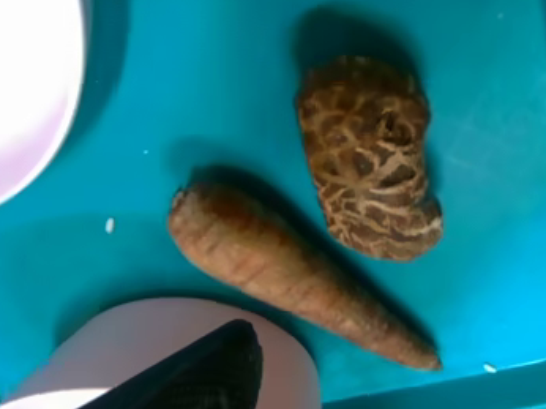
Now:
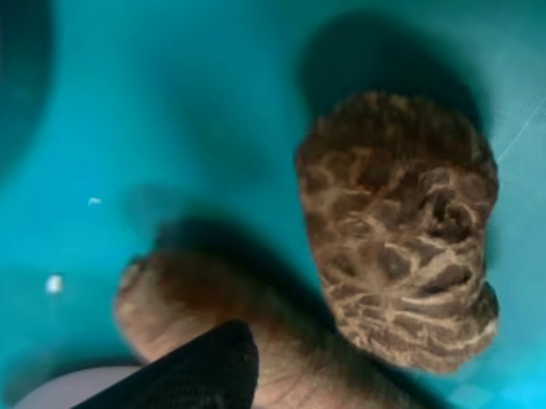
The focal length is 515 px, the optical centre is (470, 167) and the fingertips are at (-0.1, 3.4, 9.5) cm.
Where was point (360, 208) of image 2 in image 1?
[338, 123]
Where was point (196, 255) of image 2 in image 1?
[222, 185]
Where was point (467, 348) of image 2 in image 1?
[420, 236]
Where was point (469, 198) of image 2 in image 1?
[409, 117]
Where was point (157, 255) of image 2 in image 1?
[194, 184]
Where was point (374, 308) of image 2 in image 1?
[351, 200]
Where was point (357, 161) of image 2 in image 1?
[335, 94]
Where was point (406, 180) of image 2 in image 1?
[366, 104]
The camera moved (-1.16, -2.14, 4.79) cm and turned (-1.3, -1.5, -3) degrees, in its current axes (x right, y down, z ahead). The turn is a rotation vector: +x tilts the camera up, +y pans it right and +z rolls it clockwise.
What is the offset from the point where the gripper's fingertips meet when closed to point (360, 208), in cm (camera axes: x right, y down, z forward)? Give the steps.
In image 1: (338, 123)
Lens distortion: small
Corrected for the turn = (338, 123) rotated by (1.3, 1.5, 3) degrees = (355, 105)
Parallax in y = 105 - 208 = -103 px
Pixels from centre = 105 - 167 = -62 px
Depth = (focal length * move down - pixels from centre * move ahead) / parallax = (515 * (-2.14) - (-62) * 4.79) / (-103) = (-1102.1 - (-296.98)) / (-103) = -805.12 / (-103) = 7.8 cm
Right of the camera = (x - centre x) * depth / focal length = (360 - 470) * 7.8 / 515 = -1.7 cm
Down from the camera = (y - centre y) * depth / focal length = (208 - 167) * 7.8 / 515 = 0.6 cm
From the fingertips = (right, down, depth) - fingertips = (-1.7, 0.6, 7.8) - (-0.1, 3.4, 9.5) = (-1.6, -2.8, -1.7) cm
Between the fingers? no
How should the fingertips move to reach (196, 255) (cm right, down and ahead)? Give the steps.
In image 1: (222, 185)
Lens distortion: small
Corrected for the turn = (222, 185) rotated by (1.3, 1.5, 3) degrees = (238, 161)
Parallax in y = 161 - 255 = -94 px
Pixels from centre = 161 - 167 = -6 px
Depth = (focal length * move down - pixels from centre * move ahead) / parallax = (515 * (-2.14) - (-6) * 4.79) / (-94) = (-1102.1 - (-28.74)) / (-94) = -1073.36 / (-94) = 11.4 cm
Right of the camera = (x - centre x) * depth / focal length = (196 - 470) * 11.4 / 515 = -6.1 cm
Down from the camera = (y - centre y) * depth / focal length = (255 - 167) * 11.4 / 515 = 1.9 cm
From the fingertips = (right, down, depth) - fingertips = (-6.1, 1.9, 11.4) - (-0.1, 3.4, 9.5) = (-6.0, -1.5, 1.9) cm
Between the fingers? no
